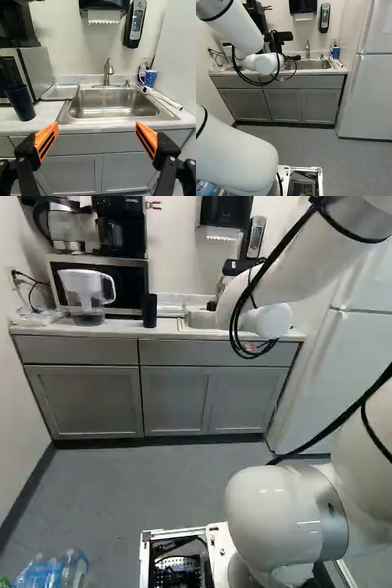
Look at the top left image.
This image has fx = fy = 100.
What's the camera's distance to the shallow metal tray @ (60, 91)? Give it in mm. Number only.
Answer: 721
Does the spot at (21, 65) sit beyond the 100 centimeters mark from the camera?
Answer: no
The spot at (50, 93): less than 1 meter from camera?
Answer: yes
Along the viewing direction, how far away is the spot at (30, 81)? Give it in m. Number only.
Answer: 0.500
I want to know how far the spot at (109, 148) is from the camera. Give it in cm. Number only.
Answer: 47.3
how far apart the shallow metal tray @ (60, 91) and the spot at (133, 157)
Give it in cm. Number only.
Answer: 63.8
